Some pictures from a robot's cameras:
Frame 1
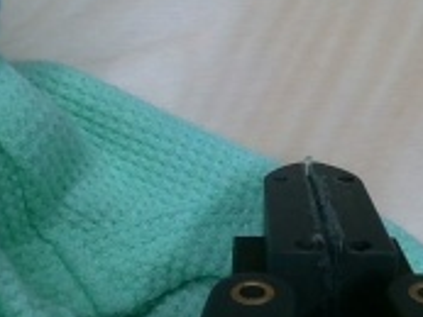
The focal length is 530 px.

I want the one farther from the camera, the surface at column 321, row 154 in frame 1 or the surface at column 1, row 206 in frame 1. The surface at column 321, row 154 in frame 1.
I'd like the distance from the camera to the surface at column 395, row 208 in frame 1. 4.7 inches.
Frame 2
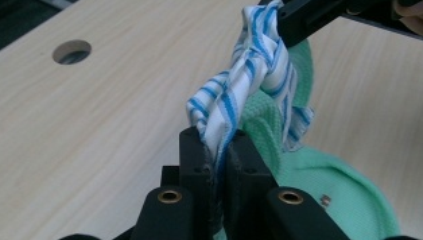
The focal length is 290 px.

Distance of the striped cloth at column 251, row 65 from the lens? 4.4 inches.
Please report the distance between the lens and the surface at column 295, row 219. 2.6 inches.
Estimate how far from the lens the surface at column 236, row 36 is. 15.3 inches.
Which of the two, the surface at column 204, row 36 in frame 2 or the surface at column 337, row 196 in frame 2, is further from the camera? The surface at column 204, row 36 in frame 2.
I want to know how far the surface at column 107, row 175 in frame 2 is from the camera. 10.1 inches.
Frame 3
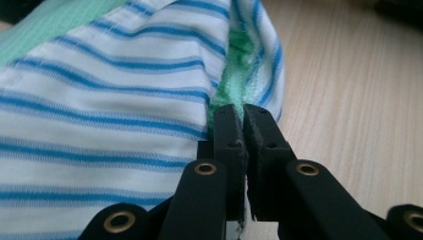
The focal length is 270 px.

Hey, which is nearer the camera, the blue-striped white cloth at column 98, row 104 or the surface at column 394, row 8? The blue-striped white cloth at column 98, row 104.
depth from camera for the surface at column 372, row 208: 5.3 inches.
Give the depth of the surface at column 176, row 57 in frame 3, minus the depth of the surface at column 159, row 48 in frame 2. -9.9 inches.
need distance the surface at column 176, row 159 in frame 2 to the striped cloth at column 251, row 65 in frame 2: 6.9 inches.
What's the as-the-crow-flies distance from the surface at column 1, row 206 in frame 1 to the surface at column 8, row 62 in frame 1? 1.1 inches.
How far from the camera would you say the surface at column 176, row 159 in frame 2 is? 10.6 inches.
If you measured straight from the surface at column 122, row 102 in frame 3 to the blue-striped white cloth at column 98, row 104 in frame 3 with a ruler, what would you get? 0.4 inches.
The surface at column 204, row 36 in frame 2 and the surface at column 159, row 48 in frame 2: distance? 2.4 inches.
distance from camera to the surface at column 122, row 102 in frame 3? 4.2 inches.
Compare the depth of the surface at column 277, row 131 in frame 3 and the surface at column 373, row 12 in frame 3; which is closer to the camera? The surface at column 277, row 131 in frame 3.
